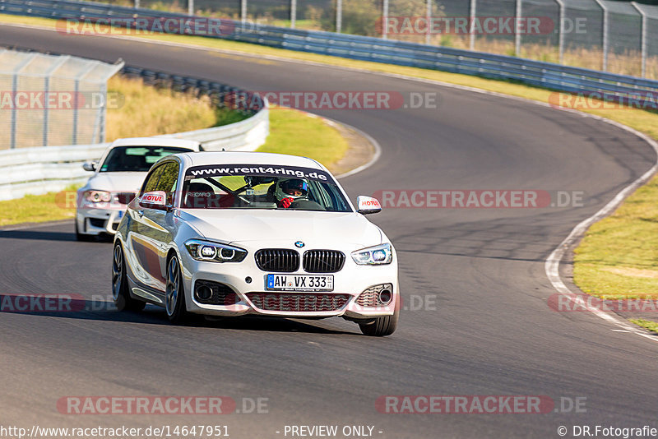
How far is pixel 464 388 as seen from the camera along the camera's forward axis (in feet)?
22.3

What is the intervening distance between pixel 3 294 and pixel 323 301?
3.89 meters

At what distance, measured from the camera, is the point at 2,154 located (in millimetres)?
20672

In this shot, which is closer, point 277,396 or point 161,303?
point 277,396

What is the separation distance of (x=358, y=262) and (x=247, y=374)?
1837mm

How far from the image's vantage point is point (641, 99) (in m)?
36.8

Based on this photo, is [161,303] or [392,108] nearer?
[161,303]

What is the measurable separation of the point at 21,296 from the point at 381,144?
2077 centimetres

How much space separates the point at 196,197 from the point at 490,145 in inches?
853

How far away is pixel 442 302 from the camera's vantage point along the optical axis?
454 inches

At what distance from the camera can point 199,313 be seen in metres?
8.37

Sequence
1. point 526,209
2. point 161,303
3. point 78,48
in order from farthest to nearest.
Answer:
1. point 78,48
2. point 526,209
3. point 161,303

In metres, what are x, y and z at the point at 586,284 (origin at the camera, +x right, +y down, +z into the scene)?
(3.39, 0.86, 13.68)

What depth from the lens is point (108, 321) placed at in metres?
9.07

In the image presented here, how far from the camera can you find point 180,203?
9.28 meters

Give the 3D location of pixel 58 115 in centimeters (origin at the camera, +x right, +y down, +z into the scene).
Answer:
(-700, -269, 2686)

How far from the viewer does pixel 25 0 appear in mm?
54938

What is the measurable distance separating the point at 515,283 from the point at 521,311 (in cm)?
235

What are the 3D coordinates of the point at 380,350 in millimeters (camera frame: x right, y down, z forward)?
(401, 1024, 8094)

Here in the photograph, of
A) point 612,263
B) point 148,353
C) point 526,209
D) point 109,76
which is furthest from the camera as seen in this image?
point 109,76

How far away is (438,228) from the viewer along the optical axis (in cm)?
1912

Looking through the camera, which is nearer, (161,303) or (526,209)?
(161,303)

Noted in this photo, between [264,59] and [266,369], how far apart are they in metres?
38.9
